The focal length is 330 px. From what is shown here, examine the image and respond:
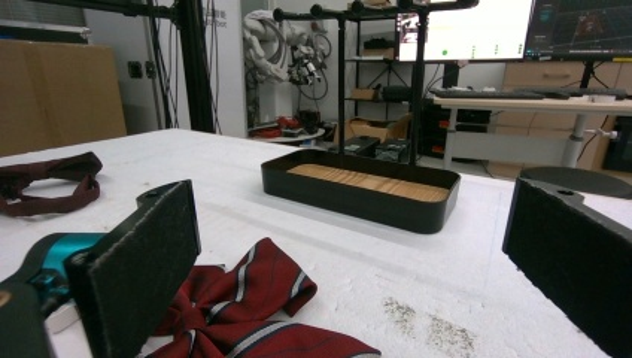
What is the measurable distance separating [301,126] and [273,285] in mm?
3007

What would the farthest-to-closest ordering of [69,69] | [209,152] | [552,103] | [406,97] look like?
[406,97] > [69,69] > [552,103] > [209,152]

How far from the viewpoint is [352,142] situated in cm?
185.1

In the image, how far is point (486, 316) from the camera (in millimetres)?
183

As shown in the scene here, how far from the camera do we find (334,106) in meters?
3.46

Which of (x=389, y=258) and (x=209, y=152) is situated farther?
(x=209, y=152)

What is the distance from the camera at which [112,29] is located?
206.2 cm

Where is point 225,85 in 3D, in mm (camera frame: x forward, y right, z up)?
(2395, -668, 685)

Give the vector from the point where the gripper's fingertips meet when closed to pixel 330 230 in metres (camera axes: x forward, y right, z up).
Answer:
(0.169, 0.003, -0.039)

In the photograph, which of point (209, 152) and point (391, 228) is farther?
point (209, 152)

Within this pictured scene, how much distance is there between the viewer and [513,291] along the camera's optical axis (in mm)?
203

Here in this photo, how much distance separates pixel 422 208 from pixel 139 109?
234.4cm

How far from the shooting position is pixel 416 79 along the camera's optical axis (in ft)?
1.09

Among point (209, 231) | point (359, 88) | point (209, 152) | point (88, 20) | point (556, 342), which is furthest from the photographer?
point (359, 88)

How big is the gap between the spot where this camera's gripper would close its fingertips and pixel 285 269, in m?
0.10

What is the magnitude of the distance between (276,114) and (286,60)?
506 mm

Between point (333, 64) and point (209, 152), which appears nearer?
point (209, 152)

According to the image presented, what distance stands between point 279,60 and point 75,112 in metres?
1.71

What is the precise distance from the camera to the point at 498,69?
241.2 cm

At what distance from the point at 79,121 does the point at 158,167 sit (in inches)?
63.89

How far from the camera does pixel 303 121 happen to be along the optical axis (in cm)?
322.5

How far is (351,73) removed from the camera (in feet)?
10.84

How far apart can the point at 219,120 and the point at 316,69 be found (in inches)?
46.78

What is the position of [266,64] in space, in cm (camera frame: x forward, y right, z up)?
(275.5, -42.6, 96.6)

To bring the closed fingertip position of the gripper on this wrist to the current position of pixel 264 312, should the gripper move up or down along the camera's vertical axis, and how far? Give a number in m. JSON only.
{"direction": "down", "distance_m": 0.065}

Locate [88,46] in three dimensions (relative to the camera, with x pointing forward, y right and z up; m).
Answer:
(1.658, -1.173, 0.678)

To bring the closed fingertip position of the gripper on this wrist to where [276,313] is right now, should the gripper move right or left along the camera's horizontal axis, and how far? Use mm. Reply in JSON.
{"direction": "left", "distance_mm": 32}
